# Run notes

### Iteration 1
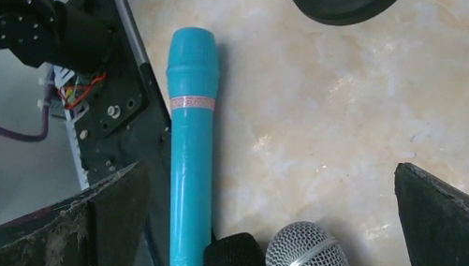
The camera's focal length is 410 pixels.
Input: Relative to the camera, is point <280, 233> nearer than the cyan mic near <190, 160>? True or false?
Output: true
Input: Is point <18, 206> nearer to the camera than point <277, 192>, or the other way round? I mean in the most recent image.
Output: point <277, 192>
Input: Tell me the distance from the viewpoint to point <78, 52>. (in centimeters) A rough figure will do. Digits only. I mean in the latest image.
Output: 42

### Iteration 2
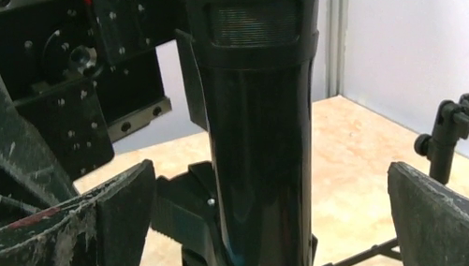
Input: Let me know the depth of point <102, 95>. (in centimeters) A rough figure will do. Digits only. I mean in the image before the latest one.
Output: 44
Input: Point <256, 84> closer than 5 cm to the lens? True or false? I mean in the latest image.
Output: false

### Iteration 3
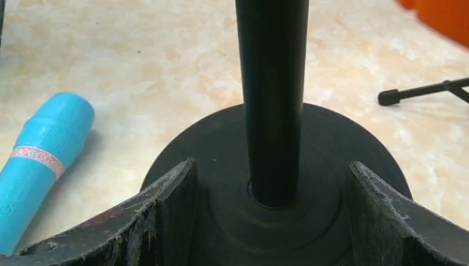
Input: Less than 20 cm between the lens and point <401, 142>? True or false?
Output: false
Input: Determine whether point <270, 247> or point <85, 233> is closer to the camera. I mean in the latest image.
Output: point <85, 233>
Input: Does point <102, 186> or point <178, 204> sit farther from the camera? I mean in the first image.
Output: point <178, 204>
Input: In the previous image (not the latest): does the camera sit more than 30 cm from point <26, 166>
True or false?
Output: false
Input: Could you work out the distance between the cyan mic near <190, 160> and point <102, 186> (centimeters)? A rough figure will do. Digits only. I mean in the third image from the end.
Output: 21
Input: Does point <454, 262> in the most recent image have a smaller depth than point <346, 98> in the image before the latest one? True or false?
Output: true
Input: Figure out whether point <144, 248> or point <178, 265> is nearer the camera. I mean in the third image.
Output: point <144, 248>
